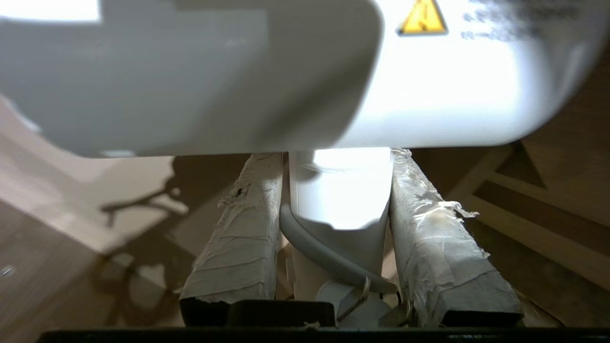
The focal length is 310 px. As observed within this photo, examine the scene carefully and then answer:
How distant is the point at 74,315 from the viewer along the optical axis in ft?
0.758

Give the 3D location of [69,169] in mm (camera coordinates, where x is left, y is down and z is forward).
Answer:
(207, -3, 262)

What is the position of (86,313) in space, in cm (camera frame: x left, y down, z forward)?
(17.6, 11.1, 24.0)

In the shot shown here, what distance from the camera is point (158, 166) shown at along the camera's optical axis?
286 mm

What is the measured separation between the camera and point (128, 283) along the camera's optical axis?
292mm

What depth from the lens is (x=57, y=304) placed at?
0.741ft

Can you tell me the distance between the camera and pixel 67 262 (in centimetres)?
25.7

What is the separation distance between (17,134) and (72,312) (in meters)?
0.148

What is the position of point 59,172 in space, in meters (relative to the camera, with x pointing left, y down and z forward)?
(0.214, -0.001, 0.260)

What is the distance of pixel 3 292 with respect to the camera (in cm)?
20.5

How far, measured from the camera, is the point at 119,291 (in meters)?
0.279

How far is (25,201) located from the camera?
25.8 cm

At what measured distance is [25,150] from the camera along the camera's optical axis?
0.810ft
